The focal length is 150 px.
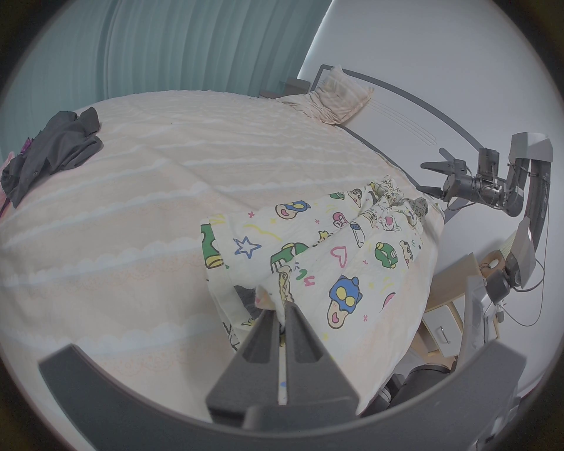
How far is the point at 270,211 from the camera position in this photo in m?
0.167

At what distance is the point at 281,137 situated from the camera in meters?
0.400

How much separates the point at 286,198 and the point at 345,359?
0.214 m

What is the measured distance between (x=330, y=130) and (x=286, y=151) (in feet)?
2.030

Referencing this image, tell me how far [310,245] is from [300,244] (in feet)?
0.037

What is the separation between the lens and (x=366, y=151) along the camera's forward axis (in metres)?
0.746

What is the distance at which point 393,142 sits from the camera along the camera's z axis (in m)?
0.744

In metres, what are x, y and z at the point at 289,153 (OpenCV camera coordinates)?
(0.019, -0.170, 0.339)

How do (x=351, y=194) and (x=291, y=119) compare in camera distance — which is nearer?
(x=351, y=194)

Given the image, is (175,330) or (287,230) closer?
(175,330)

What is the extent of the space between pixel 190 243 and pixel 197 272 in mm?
31

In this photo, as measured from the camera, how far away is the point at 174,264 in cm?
12.0

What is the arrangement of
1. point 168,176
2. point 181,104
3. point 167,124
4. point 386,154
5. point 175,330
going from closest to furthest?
point 175,330 < point 168,176 < point 167,124 < point 181,104 < point 386,154

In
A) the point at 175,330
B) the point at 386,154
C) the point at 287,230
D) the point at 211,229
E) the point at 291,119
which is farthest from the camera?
the point at 386,154

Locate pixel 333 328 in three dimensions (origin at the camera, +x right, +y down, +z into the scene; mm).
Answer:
(46, 90, 113)

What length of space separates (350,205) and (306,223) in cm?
11.6

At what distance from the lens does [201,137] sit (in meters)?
0.273

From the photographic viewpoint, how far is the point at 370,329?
134 millimetres

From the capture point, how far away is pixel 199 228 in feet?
0.496

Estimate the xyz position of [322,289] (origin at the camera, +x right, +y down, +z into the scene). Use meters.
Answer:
(0.036, 0.055, 0.124)

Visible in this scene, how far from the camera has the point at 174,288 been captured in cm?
10.8

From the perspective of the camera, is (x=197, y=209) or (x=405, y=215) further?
(x=405, y=215)

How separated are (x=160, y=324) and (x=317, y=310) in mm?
128
